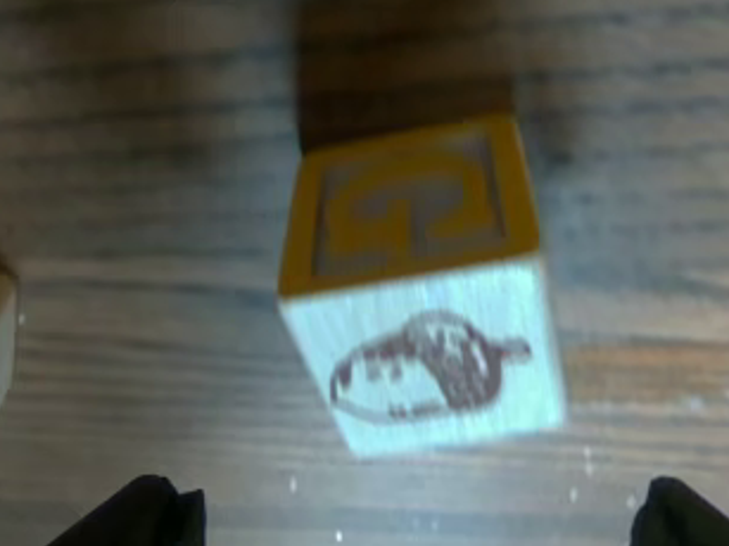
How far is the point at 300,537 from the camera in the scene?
0.179 metres

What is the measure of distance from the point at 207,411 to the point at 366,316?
0.237ft

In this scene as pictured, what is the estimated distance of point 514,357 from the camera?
0.090 metres

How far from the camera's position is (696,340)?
0.130 m

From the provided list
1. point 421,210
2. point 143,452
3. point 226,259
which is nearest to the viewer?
point 421,210

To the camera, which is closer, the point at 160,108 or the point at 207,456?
the point at 160,108

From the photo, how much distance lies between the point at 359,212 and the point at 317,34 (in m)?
0.023

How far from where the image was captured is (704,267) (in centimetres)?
11.8

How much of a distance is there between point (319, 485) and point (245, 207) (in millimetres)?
74

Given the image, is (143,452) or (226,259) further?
(143,452)

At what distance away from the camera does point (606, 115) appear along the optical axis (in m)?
0.101

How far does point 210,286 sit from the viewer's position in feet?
0.412

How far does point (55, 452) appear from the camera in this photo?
15.9cm

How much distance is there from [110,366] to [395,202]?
7.4 centimetres

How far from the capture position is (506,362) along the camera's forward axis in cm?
9.0

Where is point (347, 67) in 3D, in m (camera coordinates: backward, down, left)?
(-0.098, -0.026, 0.002)

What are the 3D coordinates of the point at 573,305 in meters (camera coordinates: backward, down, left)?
(-0.125, 0.005, -0.034)

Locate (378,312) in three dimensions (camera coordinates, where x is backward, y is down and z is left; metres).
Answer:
(-0.085, 0.004, -0.002)

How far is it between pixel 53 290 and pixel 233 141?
45 mm

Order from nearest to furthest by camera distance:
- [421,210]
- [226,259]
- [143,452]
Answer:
[421,210]
[226,259]
[143,452]

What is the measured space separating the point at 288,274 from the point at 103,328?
2.32 inches

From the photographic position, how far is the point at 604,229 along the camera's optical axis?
4.49 inches

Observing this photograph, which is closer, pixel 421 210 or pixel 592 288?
pixel 421 210
